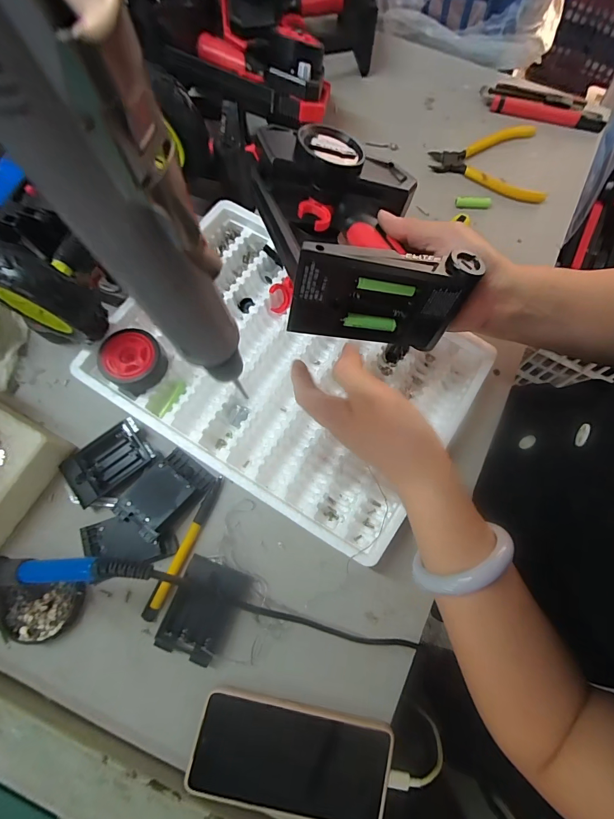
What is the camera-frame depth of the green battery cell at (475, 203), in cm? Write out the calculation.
Edge pixels: (454, 203), (491, 203)
Physical span across the view ≈ 4.6 cm
Span in pixels = 491 - 454 = 37 px
Focal length ≈ 360 px
Depth = focal length × physical span / span in pixels = 360 × 4.6 / 37 = 44.8 cm
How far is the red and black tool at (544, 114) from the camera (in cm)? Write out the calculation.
Edge pixels: (484, 101), (605, 125)
Physical span across the view ≈ 16.5 cm
Span in pixels = √((605 - 484)² + (125 - 101)²) = 123 px
Depth = focal length × physical span / span in pixels = 360 × 16.5 / 123 = 48.3 cm
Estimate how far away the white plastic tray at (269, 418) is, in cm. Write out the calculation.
Edge pixels: (79, 351), (393, 539)
Physical span across the view ≈ 38.0 cm
Span in pixels = √((393 - 79)² + (539 - 351)²) = 366 px
Depth = focal length × physical span / span in pixels = 360 × 38.0 / 366 = 37.4 cm
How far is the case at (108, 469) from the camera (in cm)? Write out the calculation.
Edge pixels: (70, 491), (148, 439)
Physical span across the view ≈ 9.2 cm
Span in pixels = √((148 - 70)² + (491 - 439)²) = 94 px
Depth = focal length × physical span / span in pixels = 360 × 9.2 / 94 = 35.2 cm
